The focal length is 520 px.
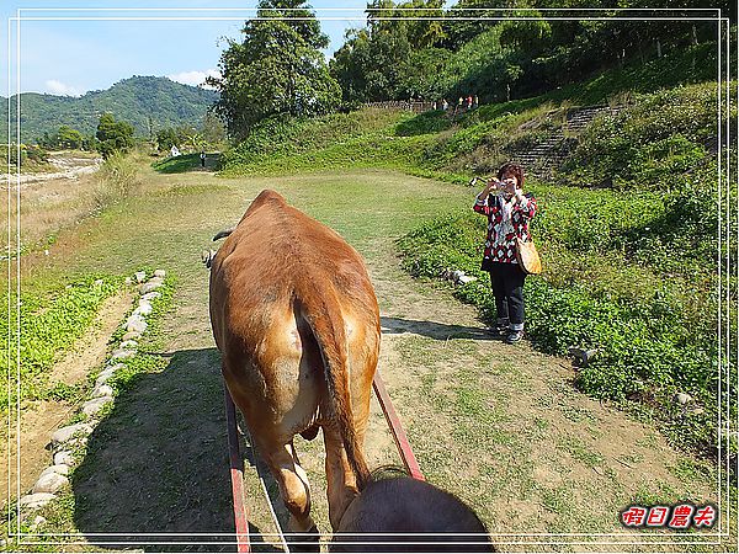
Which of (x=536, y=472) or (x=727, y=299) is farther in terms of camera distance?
(x=727, y=299)

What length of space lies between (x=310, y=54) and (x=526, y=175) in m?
24.4

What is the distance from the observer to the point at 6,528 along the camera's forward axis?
3.57 m

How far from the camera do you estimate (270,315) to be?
2.63 m

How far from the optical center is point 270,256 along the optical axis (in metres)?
3.06

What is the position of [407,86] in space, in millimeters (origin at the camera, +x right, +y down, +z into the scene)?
(3131, -15860, 42938)

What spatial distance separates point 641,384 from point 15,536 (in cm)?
499

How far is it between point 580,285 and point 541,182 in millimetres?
11457

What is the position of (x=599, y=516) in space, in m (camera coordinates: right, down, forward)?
(1.52, 1.59, 3.42)

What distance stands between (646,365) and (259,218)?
12.3 feet

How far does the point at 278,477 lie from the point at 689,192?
7.88 m

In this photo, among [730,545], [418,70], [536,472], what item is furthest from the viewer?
[418,70]

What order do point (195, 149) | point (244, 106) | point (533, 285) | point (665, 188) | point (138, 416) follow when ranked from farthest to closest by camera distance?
point (195, 149), point (244, 106), point (665, 188), point (533, 285), point (138, 416)

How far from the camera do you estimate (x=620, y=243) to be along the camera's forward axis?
26.2 ft

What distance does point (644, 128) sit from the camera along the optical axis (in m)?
14.9

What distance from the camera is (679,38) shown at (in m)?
21.9

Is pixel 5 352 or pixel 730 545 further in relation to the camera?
pixel 5 352

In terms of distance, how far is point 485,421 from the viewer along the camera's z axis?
4.55 metres

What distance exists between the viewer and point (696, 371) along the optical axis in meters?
4.59

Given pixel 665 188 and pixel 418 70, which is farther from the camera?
pixel 418 70

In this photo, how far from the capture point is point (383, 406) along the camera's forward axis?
3.37 m

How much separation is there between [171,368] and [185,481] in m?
2.15

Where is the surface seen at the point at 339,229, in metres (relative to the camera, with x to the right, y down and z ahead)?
(-0.77, -1.21, 13.18)
